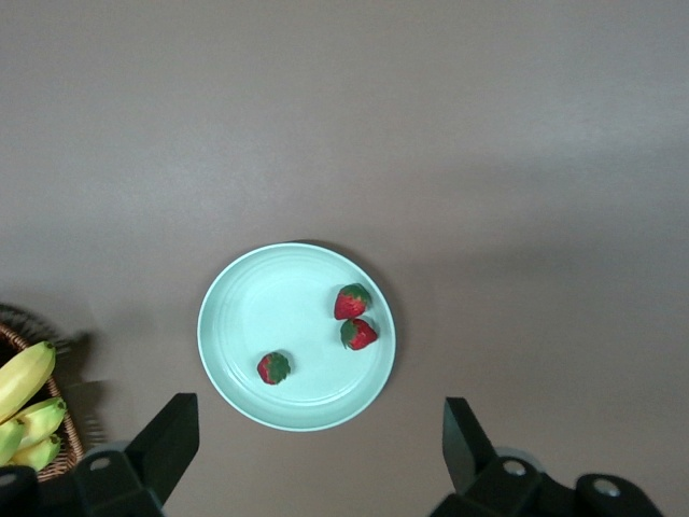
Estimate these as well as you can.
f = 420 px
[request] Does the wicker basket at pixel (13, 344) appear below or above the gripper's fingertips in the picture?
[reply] above
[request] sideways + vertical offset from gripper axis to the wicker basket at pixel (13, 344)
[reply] 0.335 metres left and 0.044 metres down
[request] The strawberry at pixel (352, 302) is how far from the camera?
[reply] 0.396 metres
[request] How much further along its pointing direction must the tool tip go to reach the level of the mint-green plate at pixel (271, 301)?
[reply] 0.265 metres
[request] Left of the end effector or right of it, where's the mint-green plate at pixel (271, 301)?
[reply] left
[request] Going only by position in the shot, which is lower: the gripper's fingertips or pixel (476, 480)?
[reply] pixel (476, 480)
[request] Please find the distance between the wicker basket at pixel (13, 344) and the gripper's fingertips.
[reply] 0.426 metres
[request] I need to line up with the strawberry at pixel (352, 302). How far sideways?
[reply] 0.014 metres right
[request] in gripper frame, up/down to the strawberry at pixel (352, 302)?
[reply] 0.005 metres up
